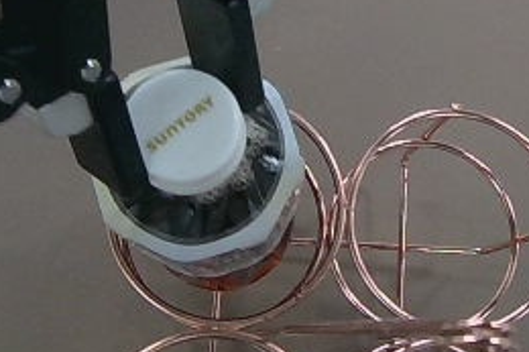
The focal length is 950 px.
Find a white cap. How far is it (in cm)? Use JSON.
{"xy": [190, 131], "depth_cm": 29.0}
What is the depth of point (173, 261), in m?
0.322
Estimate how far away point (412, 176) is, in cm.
50.3
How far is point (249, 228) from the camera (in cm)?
31.2
